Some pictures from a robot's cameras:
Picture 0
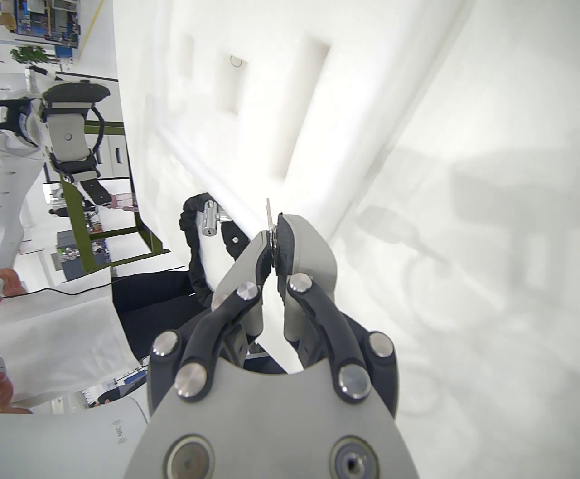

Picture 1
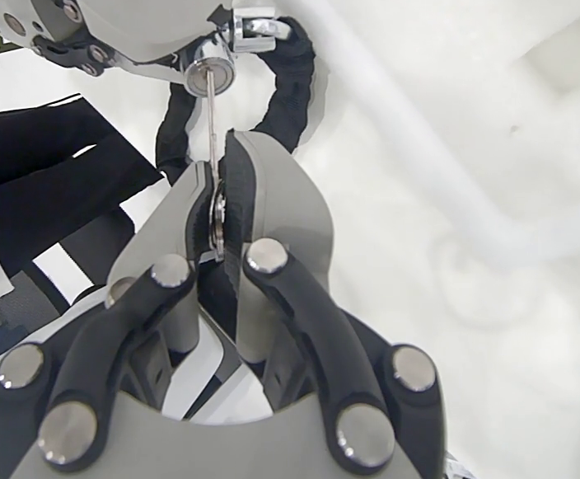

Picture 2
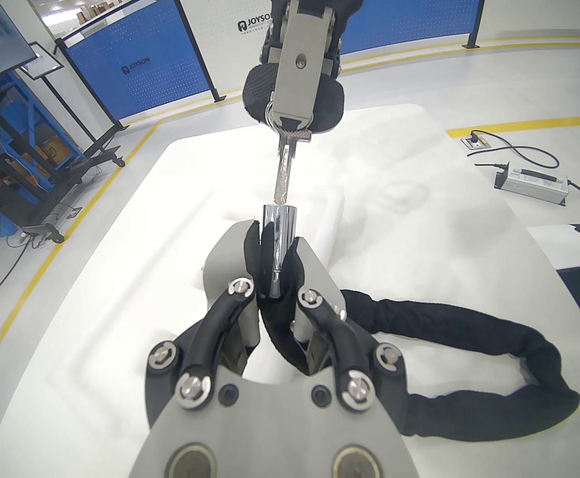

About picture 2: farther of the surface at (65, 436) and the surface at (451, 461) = the surface at (65, 436)
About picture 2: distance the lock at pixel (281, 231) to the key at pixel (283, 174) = 3.1 cm
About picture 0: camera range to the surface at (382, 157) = 14.1 cm
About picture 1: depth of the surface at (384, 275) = 29.2 cm
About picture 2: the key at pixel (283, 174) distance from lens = 12.0 cm
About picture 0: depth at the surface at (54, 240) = 412.4 cm
